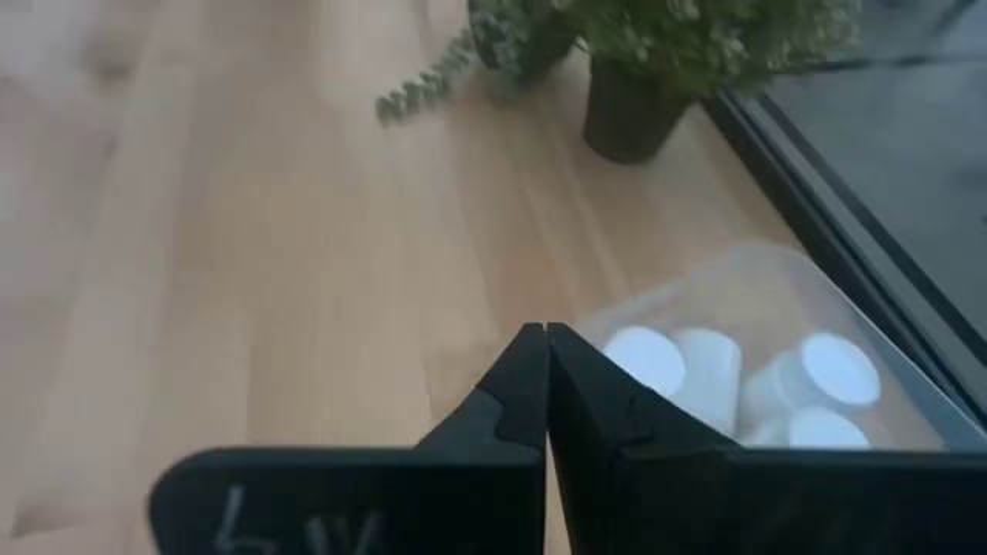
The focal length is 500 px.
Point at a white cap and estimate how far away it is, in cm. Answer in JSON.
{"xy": [642, 352], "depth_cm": 22.2}
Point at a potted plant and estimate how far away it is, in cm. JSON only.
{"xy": [676, 48], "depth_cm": 26.9}
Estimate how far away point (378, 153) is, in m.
0.38
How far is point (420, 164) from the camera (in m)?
0.37
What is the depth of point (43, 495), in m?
0.23
